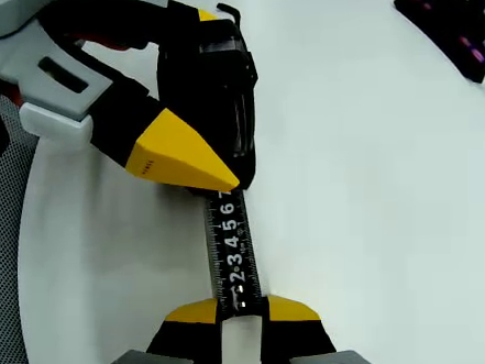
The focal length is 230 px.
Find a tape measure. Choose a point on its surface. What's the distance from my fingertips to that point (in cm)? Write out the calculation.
Where the fingertips would meet: at (249, 288), depth ≈ 12.5 cm
Tape measure: at (231, 253), depth ≈ 11.6 cm
Ahead = object depth − fingertip depth = 11.6 − 12.5 = -0.9 cm
Right of the fingertips ≈ -1.0 cm
Down from the fingertips ≈ -2.5 cm
Straight-line distance = √(ahead² + right² + down²) = √((-0.9)² + (-1.0)² + (-2.5)²) = 2.8 cm
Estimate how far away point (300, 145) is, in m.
0.16
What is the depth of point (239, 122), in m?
0.10
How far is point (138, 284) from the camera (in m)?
0.13
